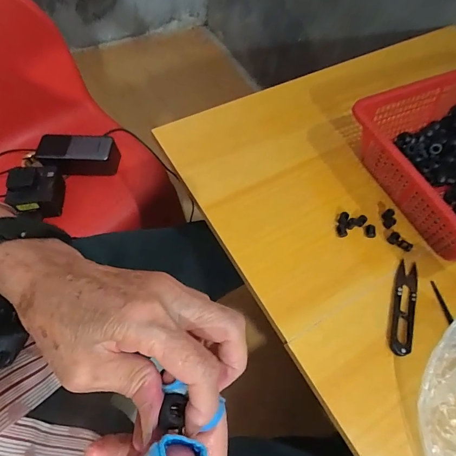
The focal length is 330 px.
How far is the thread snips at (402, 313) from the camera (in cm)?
33.5
